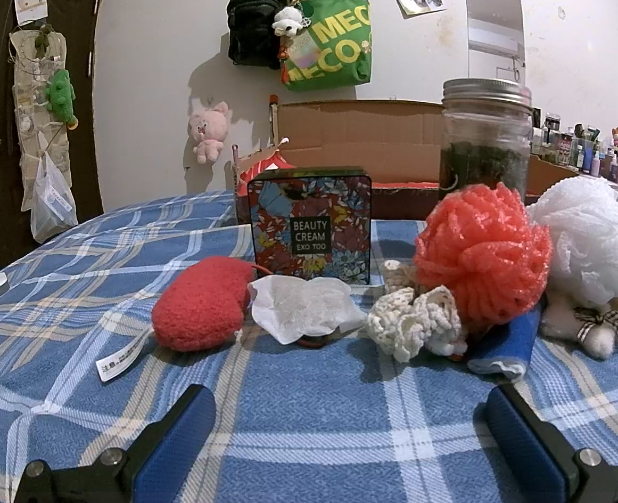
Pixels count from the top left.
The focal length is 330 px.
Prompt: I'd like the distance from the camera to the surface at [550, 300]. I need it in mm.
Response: 134mm

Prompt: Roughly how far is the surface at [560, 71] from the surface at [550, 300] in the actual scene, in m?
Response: 1.696m

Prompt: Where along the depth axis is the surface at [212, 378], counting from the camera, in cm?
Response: 12.1cm

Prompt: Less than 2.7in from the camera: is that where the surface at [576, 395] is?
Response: no

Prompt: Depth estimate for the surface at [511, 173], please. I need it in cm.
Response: 15.9cm

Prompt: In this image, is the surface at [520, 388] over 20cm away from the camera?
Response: no

